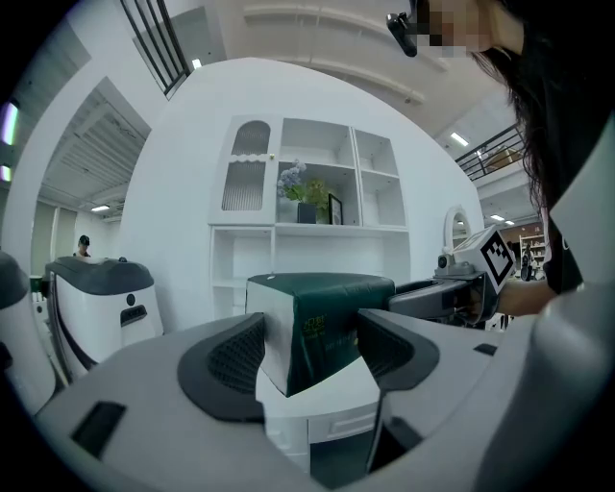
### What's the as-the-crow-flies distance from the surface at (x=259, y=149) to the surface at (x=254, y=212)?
My estimate is 34.0 centimeters.

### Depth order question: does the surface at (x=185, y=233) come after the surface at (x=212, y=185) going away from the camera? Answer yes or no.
yes

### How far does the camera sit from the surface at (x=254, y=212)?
Around 59.4 centimeters.

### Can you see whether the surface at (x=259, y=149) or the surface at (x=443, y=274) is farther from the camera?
The surface at (x=259, y=149), I'd say.

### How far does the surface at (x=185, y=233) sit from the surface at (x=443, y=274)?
About 118.3 centimeters, straight-line.

